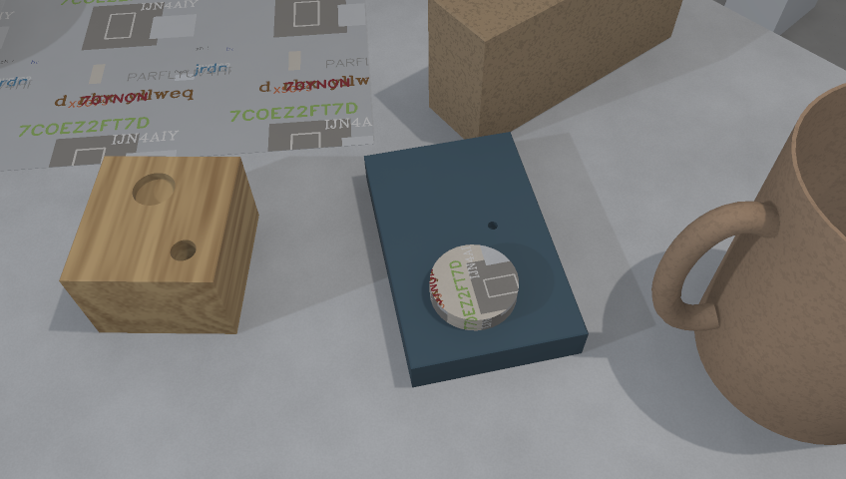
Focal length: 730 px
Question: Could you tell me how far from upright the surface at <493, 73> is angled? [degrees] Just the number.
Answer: 0

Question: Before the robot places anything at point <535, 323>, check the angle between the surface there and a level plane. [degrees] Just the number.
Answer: 0

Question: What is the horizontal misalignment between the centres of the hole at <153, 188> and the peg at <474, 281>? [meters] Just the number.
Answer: 0.132

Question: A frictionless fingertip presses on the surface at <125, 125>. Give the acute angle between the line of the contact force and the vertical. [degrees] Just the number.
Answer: 0

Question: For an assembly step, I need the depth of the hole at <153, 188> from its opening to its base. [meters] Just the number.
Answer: 0.004

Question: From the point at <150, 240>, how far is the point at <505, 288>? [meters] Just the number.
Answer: 0.137

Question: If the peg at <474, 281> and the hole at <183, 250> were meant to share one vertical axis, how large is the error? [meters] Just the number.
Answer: 0.110

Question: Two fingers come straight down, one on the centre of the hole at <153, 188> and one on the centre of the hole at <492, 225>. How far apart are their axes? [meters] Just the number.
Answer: 0.137

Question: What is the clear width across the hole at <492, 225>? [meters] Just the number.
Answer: 0.004

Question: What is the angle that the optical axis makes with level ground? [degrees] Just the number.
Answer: 54

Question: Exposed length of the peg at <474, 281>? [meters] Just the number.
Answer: 0.008

